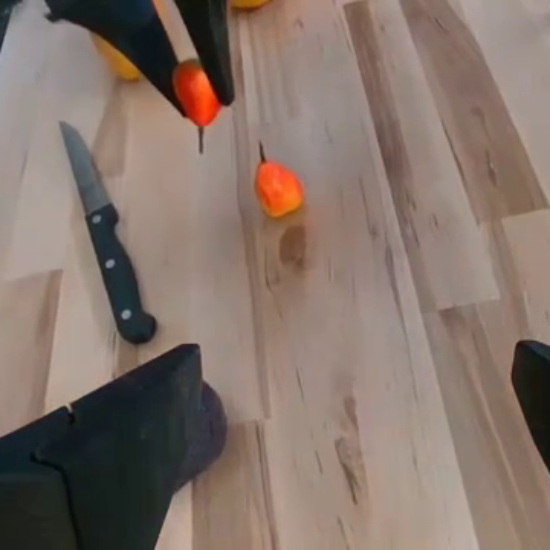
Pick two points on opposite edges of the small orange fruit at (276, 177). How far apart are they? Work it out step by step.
Real size ≈ 2.3 cm
Opposite edges: (256, 188), (290, 171)
Size in pixels = √((290 - 256)² + (188 - 171)²) = 38 px
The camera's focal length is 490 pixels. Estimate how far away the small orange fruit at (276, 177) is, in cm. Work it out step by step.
Distance from the camera = focal length × real size / size in pixels = 490 × 2.3 / 38 = 29.7 cm
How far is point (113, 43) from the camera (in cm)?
24.1
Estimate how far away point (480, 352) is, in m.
0.26
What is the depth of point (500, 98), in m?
0.33
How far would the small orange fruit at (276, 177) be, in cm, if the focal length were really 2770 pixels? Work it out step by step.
Distance from the camera = focal length × real size / size in pixels = 2770 × 2.3 / 38 = 167.7 cm
